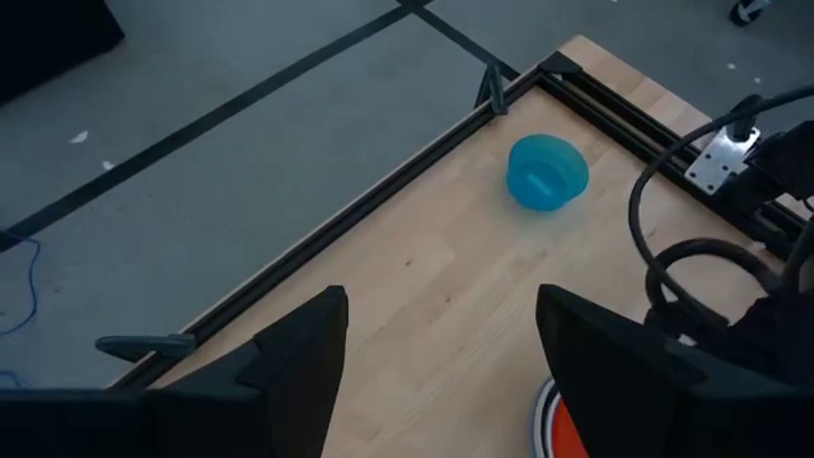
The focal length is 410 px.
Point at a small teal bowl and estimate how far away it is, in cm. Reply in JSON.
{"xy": [547, 172], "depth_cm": 63.4}
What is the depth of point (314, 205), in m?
1.408
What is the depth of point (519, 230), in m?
0.589
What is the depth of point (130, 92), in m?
1.552
